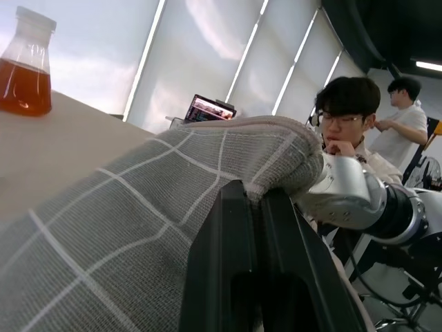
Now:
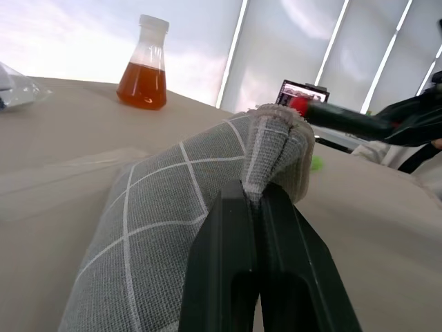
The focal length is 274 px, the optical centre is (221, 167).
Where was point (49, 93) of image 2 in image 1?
out of view
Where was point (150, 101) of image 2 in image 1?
[27, 106]
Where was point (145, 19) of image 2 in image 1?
[23, 12]
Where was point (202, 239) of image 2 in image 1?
on the gripper
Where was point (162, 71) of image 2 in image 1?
[46, 74]
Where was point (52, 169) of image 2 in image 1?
out of view
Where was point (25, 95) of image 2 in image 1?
out of view
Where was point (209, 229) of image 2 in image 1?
on the gripper
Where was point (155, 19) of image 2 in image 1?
[37, 14]
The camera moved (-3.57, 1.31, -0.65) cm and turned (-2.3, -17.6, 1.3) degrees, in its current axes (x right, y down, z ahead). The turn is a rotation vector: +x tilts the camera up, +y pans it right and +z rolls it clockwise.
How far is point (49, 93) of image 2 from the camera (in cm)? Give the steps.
Same point in image 1: out of view, so can't triangulate
Depth ≈ 46.3 cm
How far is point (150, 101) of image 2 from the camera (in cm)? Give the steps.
Same point in image 1: (27, 106)
Lens distortion: small
Without the rotation = (27, 106) rotated by (2.3, 17.6, -1.3) degrees = (131, 107)
Disparity in x = 131 - 150 = -19 px
Pixels from centre = 131 - 221 = -90 px
Depth = (focal length · move right - pixels from centre · move ahead) / disparity = (274 · (-3.57) - (-90) · (-0.65)) / (-19) = (-978.18 - 58.5) / (-19) = -1036.68 / (-19) = 54.6 cm
